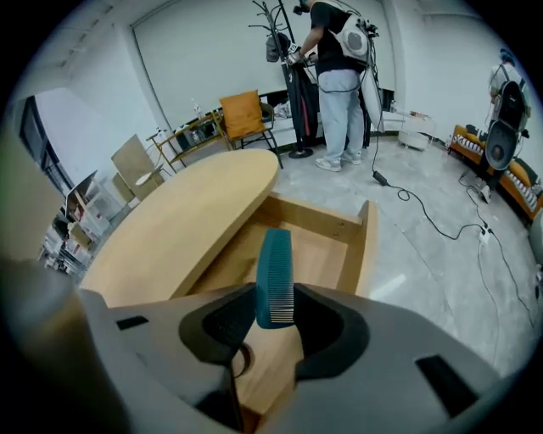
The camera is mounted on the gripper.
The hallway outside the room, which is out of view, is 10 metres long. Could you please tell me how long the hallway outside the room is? 10 metres
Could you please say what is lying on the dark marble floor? The floor is pale, with black cables on it
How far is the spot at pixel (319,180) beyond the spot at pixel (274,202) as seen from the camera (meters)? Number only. 0.714
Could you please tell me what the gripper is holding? A teal comb
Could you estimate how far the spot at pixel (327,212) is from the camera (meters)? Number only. 0.193
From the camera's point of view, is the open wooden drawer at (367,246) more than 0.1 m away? yes
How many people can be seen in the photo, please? There are two people in view.
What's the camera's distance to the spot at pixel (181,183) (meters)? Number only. 0.308
